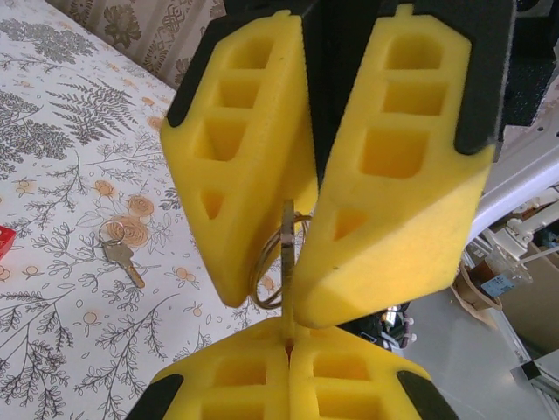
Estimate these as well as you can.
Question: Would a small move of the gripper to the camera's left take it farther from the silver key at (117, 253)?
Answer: No.

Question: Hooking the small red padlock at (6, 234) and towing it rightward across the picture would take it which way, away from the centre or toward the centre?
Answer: Toward the centre.

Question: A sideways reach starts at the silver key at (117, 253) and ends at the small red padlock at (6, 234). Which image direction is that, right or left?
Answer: Left.

